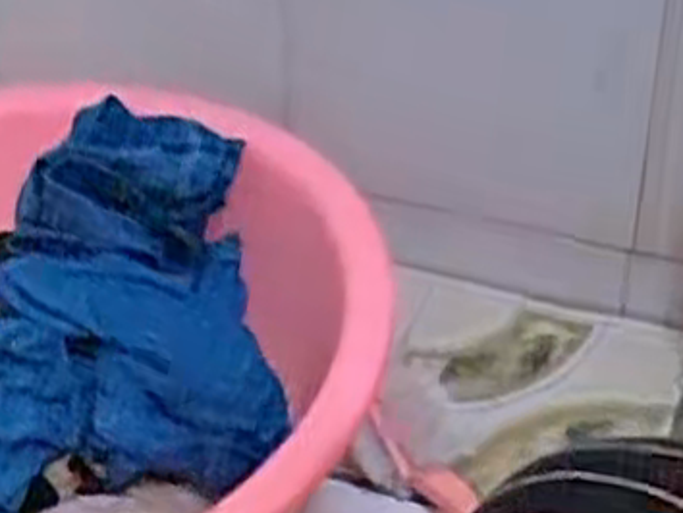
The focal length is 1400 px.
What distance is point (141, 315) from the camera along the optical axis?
2.077 feet

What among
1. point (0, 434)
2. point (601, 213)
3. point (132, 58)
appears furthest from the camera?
point (132, 58)

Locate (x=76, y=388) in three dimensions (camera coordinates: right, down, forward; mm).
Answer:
(-119, 59, 620)

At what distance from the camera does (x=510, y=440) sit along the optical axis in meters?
0.718

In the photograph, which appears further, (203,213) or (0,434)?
(203,213)

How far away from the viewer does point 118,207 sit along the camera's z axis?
2.229 feet

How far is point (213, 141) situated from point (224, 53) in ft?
0.485

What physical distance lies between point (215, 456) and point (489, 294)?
243 mm

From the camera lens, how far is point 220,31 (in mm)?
832

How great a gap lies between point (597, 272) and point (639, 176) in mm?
90

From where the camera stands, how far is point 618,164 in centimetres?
71.7

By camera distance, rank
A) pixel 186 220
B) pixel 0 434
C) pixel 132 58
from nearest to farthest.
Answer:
pixel 0 434
pixel 186 220
pixel 132 58

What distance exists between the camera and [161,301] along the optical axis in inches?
25.39

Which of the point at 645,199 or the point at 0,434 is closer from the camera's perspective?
the point at 0,434

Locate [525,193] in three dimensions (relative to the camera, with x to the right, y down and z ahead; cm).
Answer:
(10.1, -3.4, 77.1)

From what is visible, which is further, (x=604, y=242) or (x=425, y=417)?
(x=604, y=242)

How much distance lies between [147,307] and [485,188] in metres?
0.224

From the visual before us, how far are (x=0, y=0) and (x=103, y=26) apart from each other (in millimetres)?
76

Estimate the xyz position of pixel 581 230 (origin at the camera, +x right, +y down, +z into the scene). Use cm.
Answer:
(13.4, -1.5, 79.0)

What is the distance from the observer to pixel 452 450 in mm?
699

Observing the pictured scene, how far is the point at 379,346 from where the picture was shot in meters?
0.615

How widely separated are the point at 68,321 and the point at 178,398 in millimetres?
61

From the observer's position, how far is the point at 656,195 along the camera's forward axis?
2.466 ft
